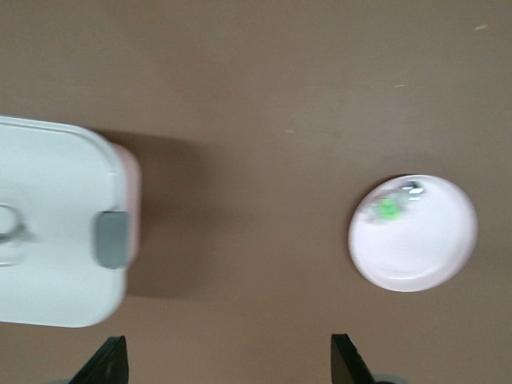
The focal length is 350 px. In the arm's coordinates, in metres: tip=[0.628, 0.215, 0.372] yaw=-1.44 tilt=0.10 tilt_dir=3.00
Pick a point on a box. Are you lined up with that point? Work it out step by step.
Box: at (36, 268)
Spot straight below the gripper: (249, 202)
Error right in the picture ≈ -0.239 m
Error up in the picture ≈ -0.047 m
Picture right, in the arm's axes = (cos(yaw), sin(yaw)) = (cos(-1.44), sin(-1.44)) = (0.130, -0.991)
Picture up, in the arm's axes = (-sin(yaw), cos(yaw)) = (0.991, 0.130)
Move = error right × picture right + error up × picture up = -0.239 × (0.130, -0.991) + (-0.047) × (0.991, 0.130) = (-0.078, 0.231) m
Target = tip + move = (0.628, 0.215) + (-0.078, 0.231) = (0.550, 0.446) m
Distance to move = √((-0.078)² + 0.231²) = 0.244 m
Lined up (within 0.02 m)? 0.244 ≥ 0.02, so no
